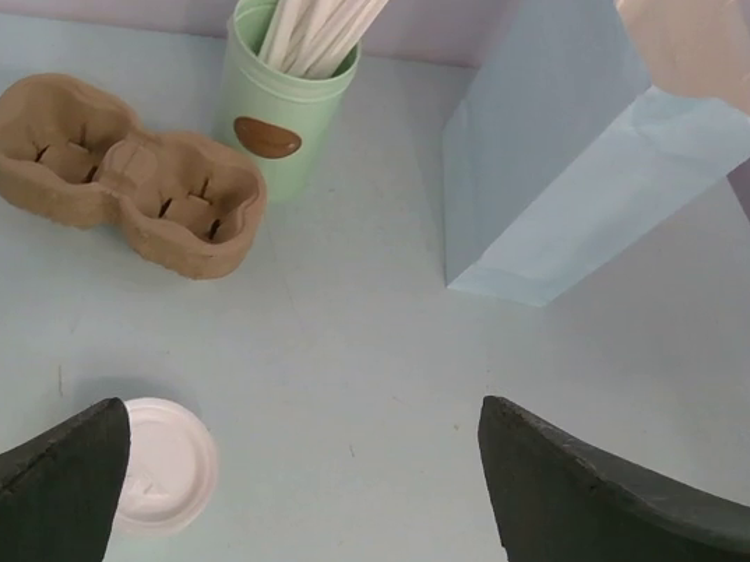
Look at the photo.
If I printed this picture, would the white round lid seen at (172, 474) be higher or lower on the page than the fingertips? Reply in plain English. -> In the picture, the white round lid seen at (172, 474) appears lower than the fingertips.
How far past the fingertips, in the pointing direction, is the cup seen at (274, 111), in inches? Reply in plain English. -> The forward offset of the cup seen at (274, 111) from the gripper's fingertips along the gripper's axis is 14.2 in.
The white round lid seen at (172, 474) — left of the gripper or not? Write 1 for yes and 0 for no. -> 1
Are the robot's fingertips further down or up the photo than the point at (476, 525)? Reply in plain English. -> The robot's fingertips are further up in the photo.
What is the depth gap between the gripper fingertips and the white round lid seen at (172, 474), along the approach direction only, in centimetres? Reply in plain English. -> Ignoring sideways offset, the white round lid seen at (172, 474) is ahead of the fingertips along the gripper's axis by 11.7 cm.
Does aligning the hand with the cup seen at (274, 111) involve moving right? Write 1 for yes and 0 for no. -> 0
